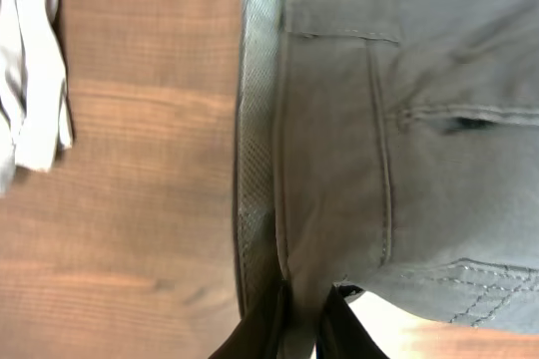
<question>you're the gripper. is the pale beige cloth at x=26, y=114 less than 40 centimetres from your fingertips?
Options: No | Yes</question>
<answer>Yes</answer>
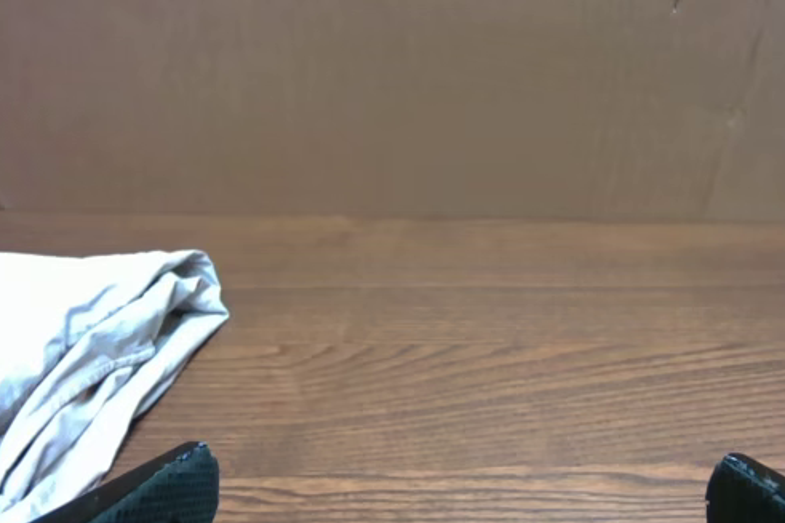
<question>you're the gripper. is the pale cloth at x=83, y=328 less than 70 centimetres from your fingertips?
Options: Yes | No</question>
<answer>Yes</answer>
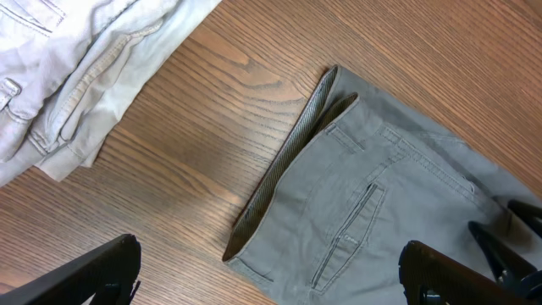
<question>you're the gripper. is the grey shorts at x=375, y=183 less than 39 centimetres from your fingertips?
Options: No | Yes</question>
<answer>Yes</answer>
